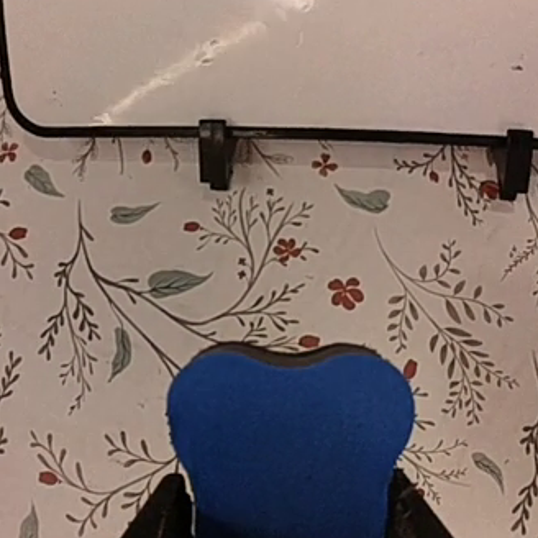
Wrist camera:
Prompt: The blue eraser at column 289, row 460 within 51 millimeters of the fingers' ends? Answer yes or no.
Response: yes

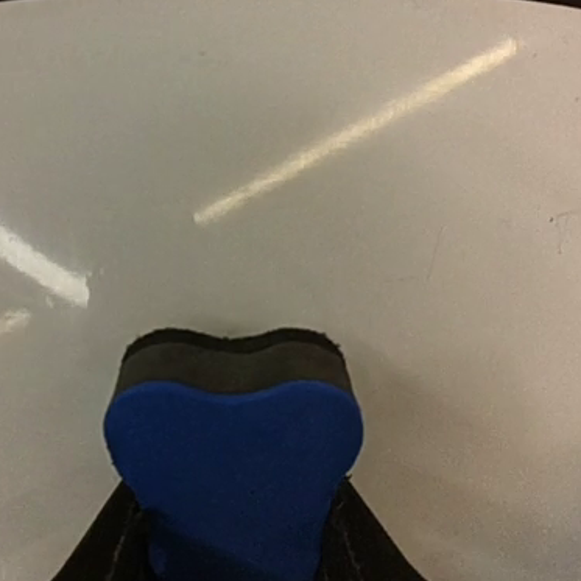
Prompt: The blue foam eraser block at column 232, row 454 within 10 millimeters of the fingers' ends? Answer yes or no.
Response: no

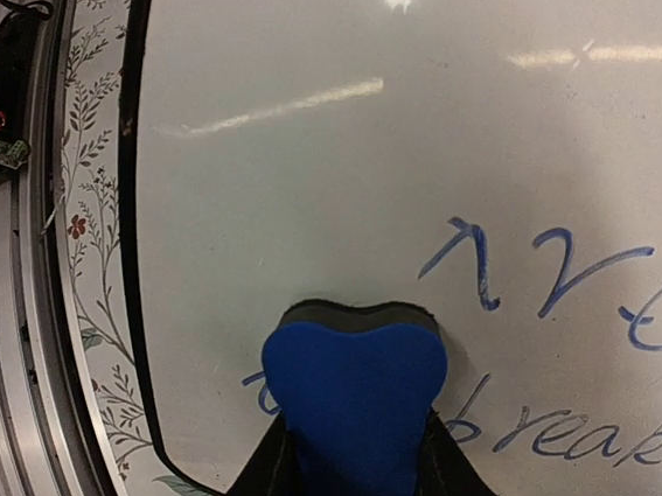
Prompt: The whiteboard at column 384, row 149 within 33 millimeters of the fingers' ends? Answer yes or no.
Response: no

